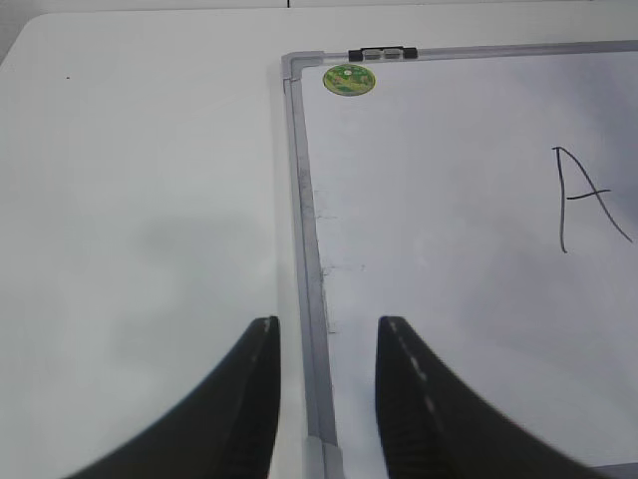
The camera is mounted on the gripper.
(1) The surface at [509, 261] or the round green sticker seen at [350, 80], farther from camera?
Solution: The round green sticker seen at [350, 80]
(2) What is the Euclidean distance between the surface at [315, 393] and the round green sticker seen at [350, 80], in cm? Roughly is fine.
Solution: 33 cm
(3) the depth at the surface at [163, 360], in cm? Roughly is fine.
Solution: 32 cm
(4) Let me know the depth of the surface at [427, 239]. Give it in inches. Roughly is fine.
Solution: 15 in
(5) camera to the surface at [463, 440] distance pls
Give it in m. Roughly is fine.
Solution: 0.07 m
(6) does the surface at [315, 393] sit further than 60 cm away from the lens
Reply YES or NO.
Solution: NO
